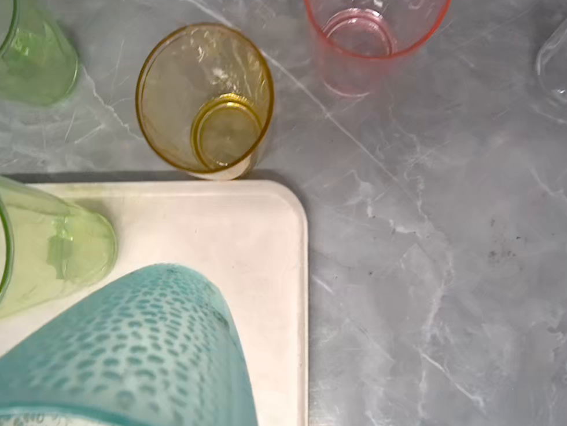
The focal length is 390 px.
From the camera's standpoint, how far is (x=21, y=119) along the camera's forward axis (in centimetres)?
32.9

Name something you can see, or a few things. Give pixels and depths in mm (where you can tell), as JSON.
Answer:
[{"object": "tray", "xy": [217, 221], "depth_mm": 315}, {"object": "teal tumbler", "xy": [97, 389]}]

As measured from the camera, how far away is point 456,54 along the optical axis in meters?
0.324

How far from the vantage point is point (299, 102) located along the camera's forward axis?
1.064 feet

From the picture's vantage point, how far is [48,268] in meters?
0.213

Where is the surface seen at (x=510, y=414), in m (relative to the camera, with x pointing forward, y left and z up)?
(0.301, -0.172, -0.145)

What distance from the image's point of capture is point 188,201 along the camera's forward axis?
12.46 inches

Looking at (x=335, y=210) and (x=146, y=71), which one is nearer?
(x=146, y=71)

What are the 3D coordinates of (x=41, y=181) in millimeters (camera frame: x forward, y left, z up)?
(325, 209, 25)

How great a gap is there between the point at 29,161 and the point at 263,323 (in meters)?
0.241

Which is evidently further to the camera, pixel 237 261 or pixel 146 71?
pixel 237 261

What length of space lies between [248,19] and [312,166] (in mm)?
125

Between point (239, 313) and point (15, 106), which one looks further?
point (15, 106)

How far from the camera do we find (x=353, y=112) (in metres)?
0.323

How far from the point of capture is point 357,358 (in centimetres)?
30.7

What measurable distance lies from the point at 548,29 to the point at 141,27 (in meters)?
0.321

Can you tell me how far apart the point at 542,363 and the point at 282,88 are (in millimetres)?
282

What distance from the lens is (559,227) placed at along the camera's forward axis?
311 mm
